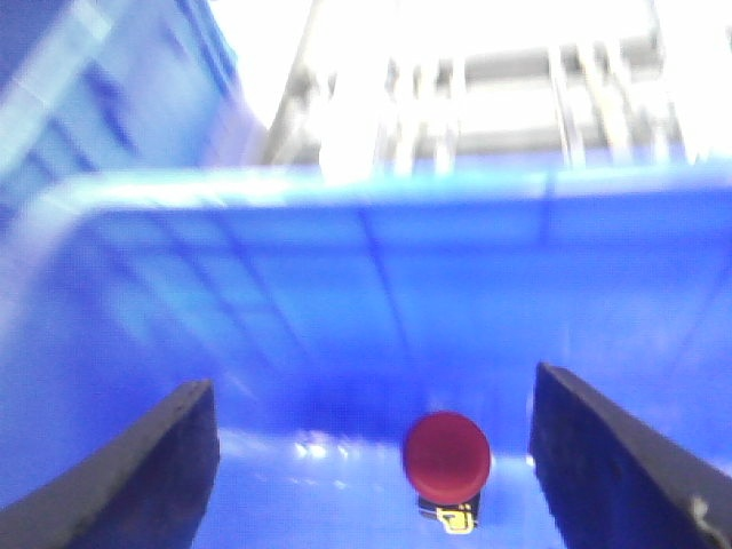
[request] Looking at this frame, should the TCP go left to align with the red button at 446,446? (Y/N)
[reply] N
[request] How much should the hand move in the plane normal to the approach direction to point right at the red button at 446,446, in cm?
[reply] right by 3.3 cm; down by 9.2 cm
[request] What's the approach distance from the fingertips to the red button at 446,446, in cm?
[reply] 10.6 cm
